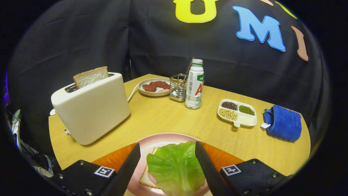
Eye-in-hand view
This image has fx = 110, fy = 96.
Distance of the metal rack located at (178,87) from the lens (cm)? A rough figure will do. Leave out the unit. 45
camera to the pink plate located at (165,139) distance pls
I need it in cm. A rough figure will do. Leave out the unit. 26
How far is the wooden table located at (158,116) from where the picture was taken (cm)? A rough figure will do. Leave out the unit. 38
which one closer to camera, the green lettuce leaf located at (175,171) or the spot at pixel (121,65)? green lettuce leaf located at (175,171)
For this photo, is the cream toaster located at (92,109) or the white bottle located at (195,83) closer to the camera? cream toaster
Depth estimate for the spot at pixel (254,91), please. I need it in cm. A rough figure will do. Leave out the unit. 57
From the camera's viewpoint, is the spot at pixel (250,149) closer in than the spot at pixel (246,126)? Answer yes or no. Yes
